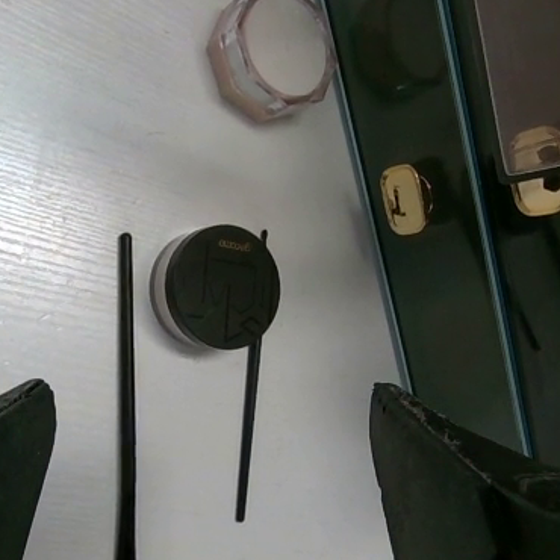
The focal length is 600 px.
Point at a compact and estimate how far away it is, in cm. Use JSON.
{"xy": [217, 274], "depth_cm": 29.0}
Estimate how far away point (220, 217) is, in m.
0.322
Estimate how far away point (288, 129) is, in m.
0.345
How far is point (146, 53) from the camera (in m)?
0.298
